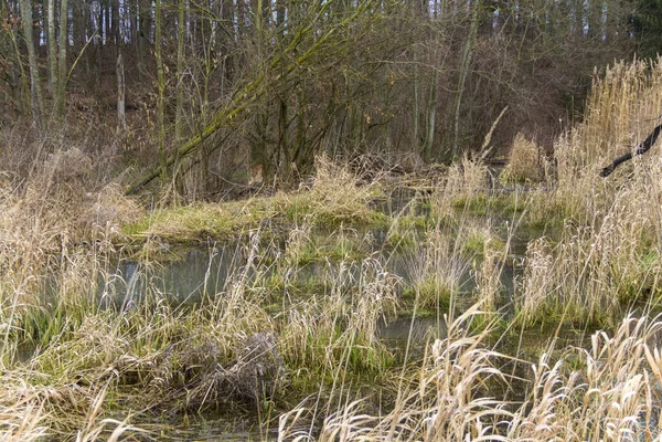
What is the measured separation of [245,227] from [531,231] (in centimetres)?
322

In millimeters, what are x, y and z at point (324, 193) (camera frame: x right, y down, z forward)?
(-77, -342, 8695)

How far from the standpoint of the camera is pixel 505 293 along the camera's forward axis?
17.0 feet

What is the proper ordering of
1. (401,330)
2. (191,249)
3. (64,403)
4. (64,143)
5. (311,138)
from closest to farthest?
(64,403)
(401,330)
(191,249)
(64,143)
(311,138)

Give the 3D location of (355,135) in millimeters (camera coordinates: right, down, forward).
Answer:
(432, -1488, 11969)

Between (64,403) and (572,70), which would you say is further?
(572,70)

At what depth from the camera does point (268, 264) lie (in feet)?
20.2

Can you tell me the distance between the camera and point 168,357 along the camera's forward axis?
3.41m

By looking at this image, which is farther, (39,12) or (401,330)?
(39,12)

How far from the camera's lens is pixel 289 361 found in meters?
3.65

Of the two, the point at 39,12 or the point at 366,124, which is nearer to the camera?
the point at 366,124

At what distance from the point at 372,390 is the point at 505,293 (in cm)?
210

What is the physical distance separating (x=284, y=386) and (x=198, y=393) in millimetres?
431

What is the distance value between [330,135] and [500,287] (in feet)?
23.5

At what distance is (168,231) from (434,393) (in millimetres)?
4485

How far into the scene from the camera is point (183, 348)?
3.59m

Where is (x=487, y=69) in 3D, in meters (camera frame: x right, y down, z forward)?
(3.54, -3.44, 15.60)

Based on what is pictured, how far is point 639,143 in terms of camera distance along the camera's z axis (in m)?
6.79

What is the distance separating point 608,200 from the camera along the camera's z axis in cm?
704

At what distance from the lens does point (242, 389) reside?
3.25 metres

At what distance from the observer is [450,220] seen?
779 centimetres

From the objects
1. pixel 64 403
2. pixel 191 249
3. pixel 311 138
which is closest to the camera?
pixel 64 403

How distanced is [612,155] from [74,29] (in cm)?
1899
